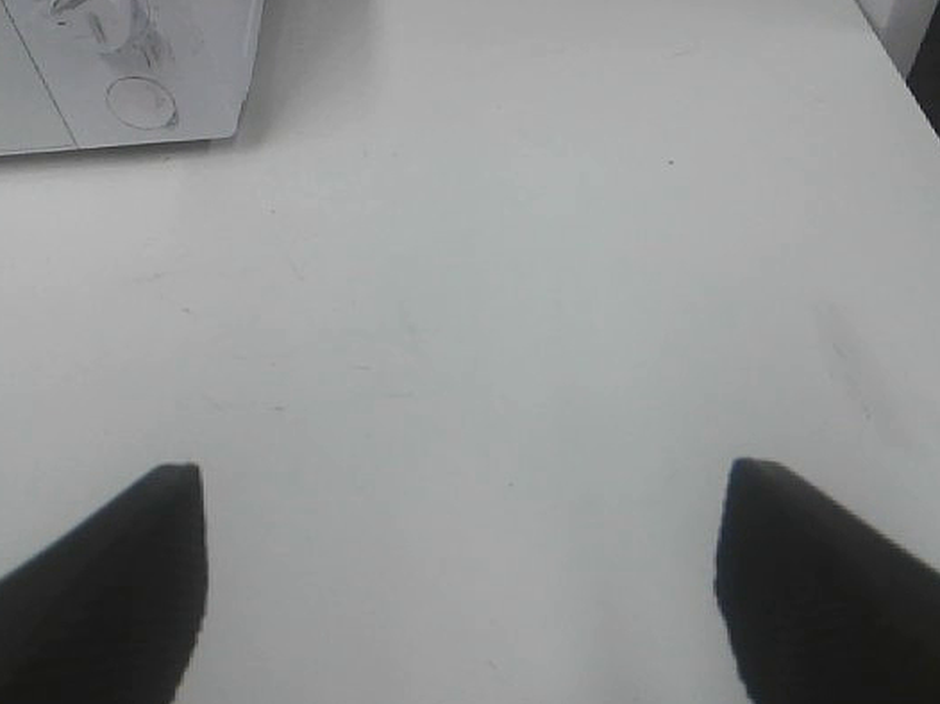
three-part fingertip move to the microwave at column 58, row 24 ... Left 188 mm; up 39 mm; forward 358 mm.
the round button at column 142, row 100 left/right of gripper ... Left.
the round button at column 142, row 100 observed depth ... 496 mm.
